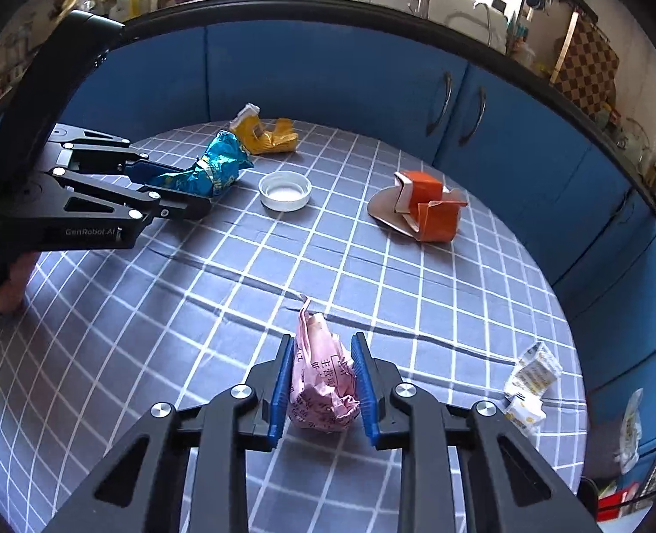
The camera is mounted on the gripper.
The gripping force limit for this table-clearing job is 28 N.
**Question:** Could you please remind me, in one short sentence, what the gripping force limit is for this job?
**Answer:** The gripping force limit for this job is 28 N.

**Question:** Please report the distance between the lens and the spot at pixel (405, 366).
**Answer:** That's 13.3 centimeters.

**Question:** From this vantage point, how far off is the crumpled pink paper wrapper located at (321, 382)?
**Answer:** That's 8.9 centimeters.

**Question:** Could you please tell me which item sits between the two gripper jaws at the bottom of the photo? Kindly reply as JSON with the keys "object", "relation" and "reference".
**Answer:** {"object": "crumpled pink wrapper", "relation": "between", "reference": "the two gripper jaws at the bottom"}

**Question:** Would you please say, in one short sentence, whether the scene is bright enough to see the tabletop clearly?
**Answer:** Yes, the scene is bright enough to see the tabletop clearly.

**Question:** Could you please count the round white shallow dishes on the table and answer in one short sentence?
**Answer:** There is one round white shallow dish on the table.

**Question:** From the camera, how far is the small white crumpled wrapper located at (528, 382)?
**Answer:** It's about 12.3 centimeters away.

